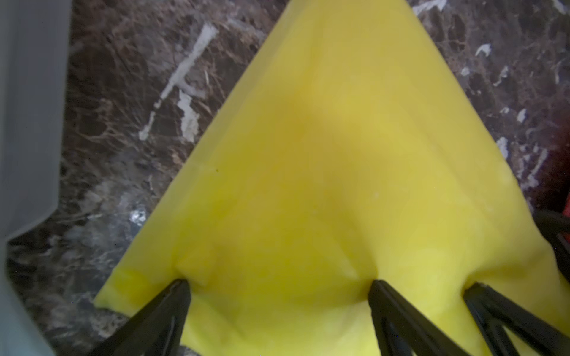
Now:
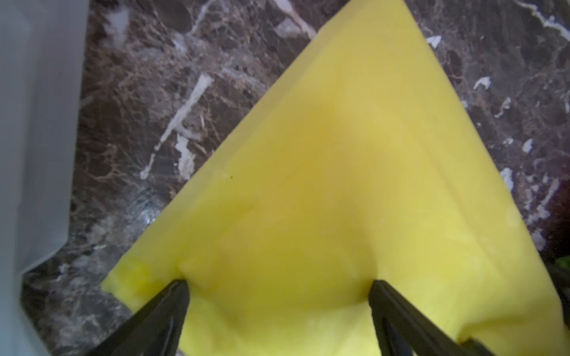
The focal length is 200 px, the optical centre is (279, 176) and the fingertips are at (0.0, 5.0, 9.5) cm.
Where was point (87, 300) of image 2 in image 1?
[82, 276]
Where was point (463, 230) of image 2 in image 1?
[460, 194]
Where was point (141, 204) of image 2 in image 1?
[140, 169]
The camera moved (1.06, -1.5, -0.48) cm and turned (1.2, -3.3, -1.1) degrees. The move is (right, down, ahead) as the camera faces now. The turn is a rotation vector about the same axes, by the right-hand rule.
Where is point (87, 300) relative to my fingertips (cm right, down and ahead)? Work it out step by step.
Same point in image 1: (82, 276)
Lens distortion: small
Without the rotation = (82, 276) rotated by (-1.2, 3.3, 1.1) degrees = (100, 272)
Disparity in y = 272 - 300 = -28 px
Pixels from centre = 272 - 176 = 96 px
Depth = (focal length * move down - pixels from centre * move ahead) / disparity = (200 * (-1.5) - 96 * (-0.48)) / (-28) = (-300 - (-46.08)) / (-28) = -253.92 / (-28) = 9.1 cm
Right of the camera ≈ -8.8 cm
Down from the camera ≈ 5.3 cm
Offset = (right, down, depth) - fingertips = (-8.8, 5.3, 9.1) - (0.0, 5.0, 9.5) = (-8.8, 0.3, -0.4) cm
Between the fingers? no
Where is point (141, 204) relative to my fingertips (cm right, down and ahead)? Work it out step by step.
Same point in image 1: (140, 169)
Lens distortion: small
Without the rotation = (140, 169) rotated by (-1.2, 3.3, 1.1) degrees = (157, 171)
Disparity in y = 171 - 204 = -33 px
Pixels from centre = 171 - 176 = -5 px
Depth = (focal length * move down - pixels from centre * move ahead) / disparity = (200 * (-1.5) - (-5) * (-0.48)) / (-33) = (-300 - 2.4) / (-33) = -302.4 / (-33) = 9.2 cm
Right of the camera = (x - centre x) * depth / focal length = (141 - 279) * 9.2 / 200 = -6.3 cm
Down from the camera = (y - centre y) * depth / focal length = (204 - 176) * 9.2 / 200 = 1.3 cm
Offset = (right, down, depth) - fingertips = (-6.3, 1.3, 9.2) - (0.0, 5.0, 9.5) = (-6.3, -3.7, -0.3) cm
Between the fingers? no
